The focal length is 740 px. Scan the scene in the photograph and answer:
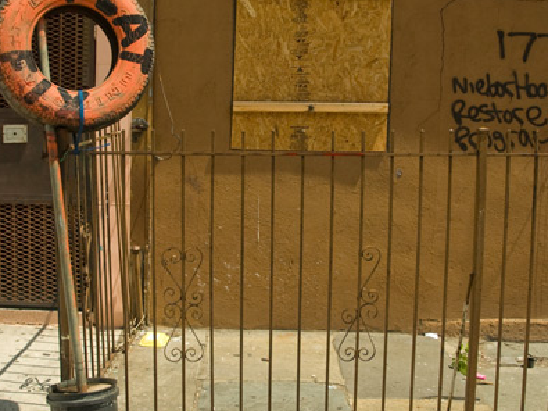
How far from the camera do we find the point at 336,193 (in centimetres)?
630

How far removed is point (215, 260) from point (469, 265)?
219cm

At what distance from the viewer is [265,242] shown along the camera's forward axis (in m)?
6.29

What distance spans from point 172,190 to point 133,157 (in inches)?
16.8

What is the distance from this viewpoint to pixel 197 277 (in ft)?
20.8

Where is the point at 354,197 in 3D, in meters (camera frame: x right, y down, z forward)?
(0.68, -0.07, 6.33)

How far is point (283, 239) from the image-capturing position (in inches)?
248

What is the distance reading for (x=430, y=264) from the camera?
637 cm

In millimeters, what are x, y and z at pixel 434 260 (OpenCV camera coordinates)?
(1368, 464, 6380)

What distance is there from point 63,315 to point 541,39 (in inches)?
179

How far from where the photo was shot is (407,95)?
626 centimetres

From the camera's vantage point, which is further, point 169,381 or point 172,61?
point 172,61

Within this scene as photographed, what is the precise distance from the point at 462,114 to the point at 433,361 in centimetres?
207

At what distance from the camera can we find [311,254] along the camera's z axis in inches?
248

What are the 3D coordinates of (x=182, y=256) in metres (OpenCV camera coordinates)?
(-0.51, 0.28, 4.10)

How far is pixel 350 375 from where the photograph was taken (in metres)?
5.50

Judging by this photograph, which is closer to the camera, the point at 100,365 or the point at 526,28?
the point at 100,365

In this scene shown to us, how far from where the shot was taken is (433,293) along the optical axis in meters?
6.43

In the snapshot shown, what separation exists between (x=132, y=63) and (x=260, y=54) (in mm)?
2342

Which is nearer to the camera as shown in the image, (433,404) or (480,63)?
(433,404)

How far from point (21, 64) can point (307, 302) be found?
3.40 m
